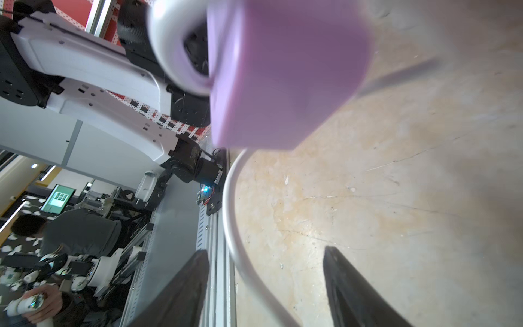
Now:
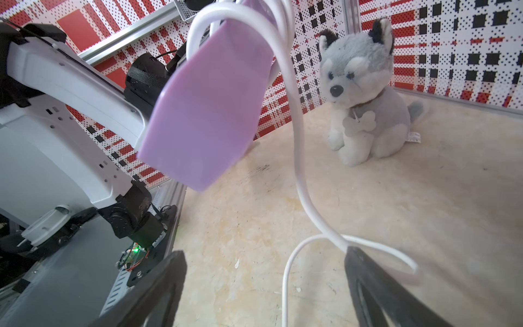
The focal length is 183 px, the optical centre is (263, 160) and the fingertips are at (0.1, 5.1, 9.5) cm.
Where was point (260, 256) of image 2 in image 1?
[307, 168]
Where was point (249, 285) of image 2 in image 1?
[301, 196]
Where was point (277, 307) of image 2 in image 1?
[332, 208]
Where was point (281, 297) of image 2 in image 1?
[334, 200]
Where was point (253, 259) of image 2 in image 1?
[301, 173]
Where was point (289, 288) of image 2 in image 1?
[342, 190]
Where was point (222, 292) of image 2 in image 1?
[278, 206]
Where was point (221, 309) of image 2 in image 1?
[280, 219]
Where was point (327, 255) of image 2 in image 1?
[385, 148]
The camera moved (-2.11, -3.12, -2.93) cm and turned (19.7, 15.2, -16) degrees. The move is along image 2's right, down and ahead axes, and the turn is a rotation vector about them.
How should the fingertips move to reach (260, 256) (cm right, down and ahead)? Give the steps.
In image 1: (307, 168)
Lens distortion: small, but non-square pixels can throw off triangulation
Depth by eye ≈ 32.0 cm
Right of the camera ≈ -0.5 cm
Down from the camera ≈ 15.6 cm
Offset = (right, down, depth) - fingertips = (-0.5, 15.6, 32.0) - (0.1, 5.1, 9.5) = (-0.6, 10.5, 22.5) cm
Between the fingers? no
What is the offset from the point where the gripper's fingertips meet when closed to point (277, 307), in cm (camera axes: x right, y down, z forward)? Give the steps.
In image 1: (332, 208)
Lens distortion: small
Without the rotation = (332, 208) rotated by (-19.7, -15.2, 16) degrees = (261, 293)
Parallax in x = 261 - 277 = -16 px
Pixels from centre = 261 - 263 = -2 px
Depth = (focal length × move right - pixels from centre × move ahead) / parallax = (183 × (-2.11) - (-2) × (-2.93)) / (-16) = (-386.13 - 5.86) / (-16) = -391.99 / (-16) = 24.5 cm
Right of the camera ≈ 1.9 cm
Down from the camera ≈ 18.3 cm
Offset = (right, down, depth) - fingertips = (1.9, 18.3, 24.5) - (0.1, 5.1, 9.5) = (1.8, 13.2, 15.0) cm
Between the fingers? no
